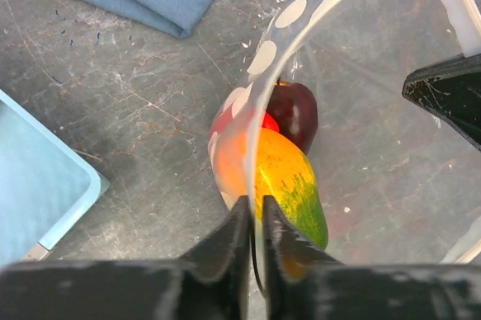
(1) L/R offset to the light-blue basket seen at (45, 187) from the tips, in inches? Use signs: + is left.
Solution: 8.1
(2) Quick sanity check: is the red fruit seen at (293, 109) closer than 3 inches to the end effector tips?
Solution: no
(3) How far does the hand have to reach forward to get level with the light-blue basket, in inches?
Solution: 3.9
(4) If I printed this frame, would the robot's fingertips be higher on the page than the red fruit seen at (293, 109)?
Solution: no
